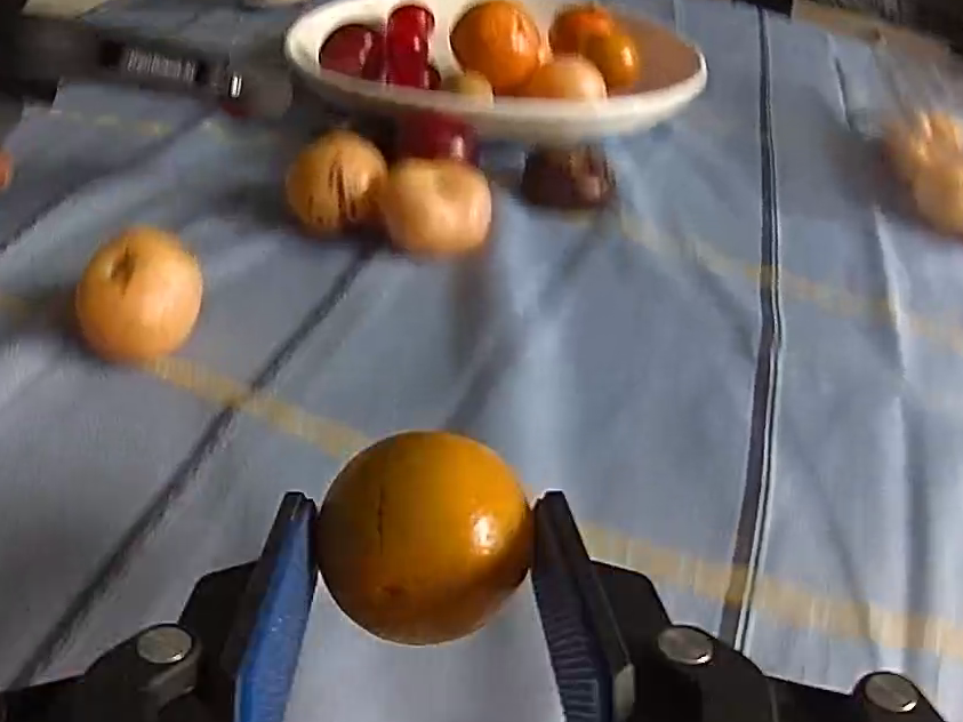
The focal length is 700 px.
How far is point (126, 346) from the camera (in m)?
0.229
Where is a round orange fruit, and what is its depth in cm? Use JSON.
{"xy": [422, 554], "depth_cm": 10.1}
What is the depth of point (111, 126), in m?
0.395
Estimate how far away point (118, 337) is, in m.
0.227
